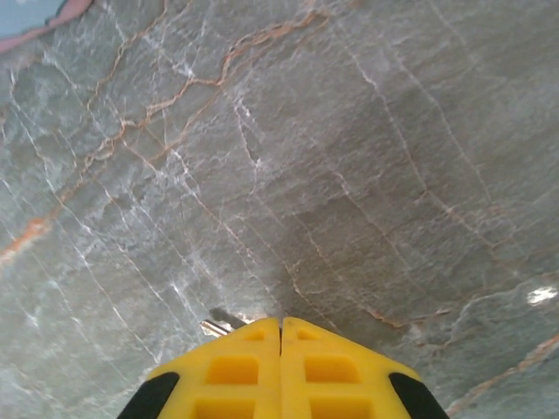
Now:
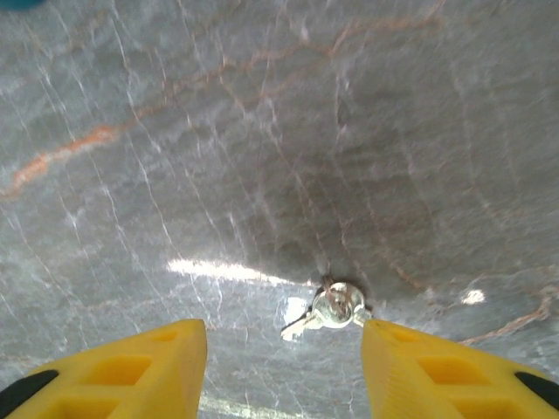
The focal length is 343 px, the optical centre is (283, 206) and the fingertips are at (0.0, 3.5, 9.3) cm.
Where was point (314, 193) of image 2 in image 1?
[250, 240]
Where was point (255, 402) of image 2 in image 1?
out of view
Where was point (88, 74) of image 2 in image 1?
[10, 171]
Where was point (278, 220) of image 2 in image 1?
[221, 279]
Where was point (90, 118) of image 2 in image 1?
[22, 214]
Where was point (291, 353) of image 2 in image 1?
out of view
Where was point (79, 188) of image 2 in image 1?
[30, 287]
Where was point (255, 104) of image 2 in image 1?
[163, 159]
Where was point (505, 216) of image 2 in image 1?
[477, 218]
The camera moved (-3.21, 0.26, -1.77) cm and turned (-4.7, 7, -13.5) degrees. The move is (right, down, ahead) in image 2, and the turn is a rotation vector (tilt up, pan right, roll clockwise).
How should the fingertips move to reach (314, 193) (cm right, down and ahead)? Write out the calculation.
Same point in image 1: (250, 240)
Lens distortion: small
Corrected for the turn = (250, 240) rotated by (4.7, -7, 13.5) degrees = (204, 199)
Disparity in x = 204 - 314 = -110 px
Pixels from centre = 204 - 283 = -79 px
Depth = (focal length * move right - pixels from centre * move ahead) / disparity = (343 * (-3.21) - (-79) * (-1.77)) / (-110) = (-1101.03 - 139.83) / (-110) = -1240.86 / (-110) = 11.3 cm
Right of the camera = (x - centre x) * depth / focal length = (314 - 283) * 11.3 / 343 = 1.0 cm
Down from the camera = (y - centre y) * depth / focal length = (193 - 206) * 11.3 / 343 = -0.4 cm
Offset = (right, down, depth) - fingertips = (1.0, -0.4, 11.3) - (0.0, 3.5, 9.3) = (1.0, -3.9, 2.0) cm
Would the fingertips close on that exact spot? no
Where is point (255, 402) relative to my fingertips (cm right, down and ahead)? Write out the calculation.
Same point in image 1: out of view, so can't triangulate
Estimated depth ≈ 13.5 cm
Right of the camera = (x - centre x) * depth / focal length = (255 - 283) * 13.5 / 343 = -1.1 cm
Down from the camera = (y - centre y) * depth / focal length = (402 - 206) * 13.5 / 343 = 7.7 cm
Offset = (right, down, depth) - fingertips = (-1.1, 7.7, 13.5) - (0.0, 3.5, 9.3) = (-1.1, 4.2, 4.2) cm
Would the fingertips close on that exact spot? no
